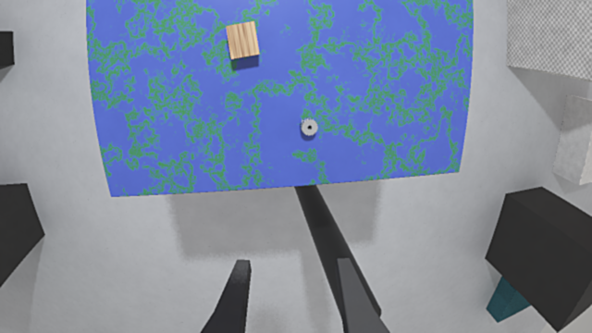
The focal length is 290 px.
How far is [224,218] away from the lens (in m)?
1.481

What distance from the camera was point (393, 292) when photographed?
190.0cm

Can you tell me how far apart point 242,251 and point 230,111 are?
4.300 ft

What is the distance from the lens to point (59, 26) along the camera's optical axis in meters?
0.988

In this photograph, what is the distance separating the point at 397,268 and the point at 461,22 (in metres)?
1.744

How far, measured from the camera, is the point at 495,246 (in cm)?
185.8

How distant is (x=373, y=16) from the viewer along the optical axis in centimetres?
37.8

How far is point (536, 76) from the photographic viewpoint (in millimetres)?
1478

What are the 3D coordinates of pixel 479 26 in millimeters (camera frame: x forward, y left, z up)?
(1309, -1052, 803)

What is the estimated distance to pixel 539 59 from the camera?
3.742ft

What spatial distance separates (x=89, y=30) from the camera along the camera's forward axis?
12.52 inches

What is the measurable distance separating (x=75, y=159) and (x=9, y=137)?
52.8cm

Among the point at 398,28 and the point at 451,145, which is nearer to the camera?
the point at 398,28

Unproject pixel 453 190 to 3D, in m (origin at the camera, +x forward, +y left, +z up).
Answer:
(1.659, -0.997, -0.149)

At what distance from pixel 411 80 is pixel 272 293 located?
1632mm

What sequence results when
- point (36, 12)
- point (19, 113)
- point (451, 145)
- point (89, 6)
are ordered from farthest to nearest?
1. point (19, 113)
2. point (36, 12)
3. point (451, 145)
4. point (89, 6)

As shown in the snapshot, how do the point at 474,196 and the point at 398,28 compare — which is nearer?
the point at 398,28
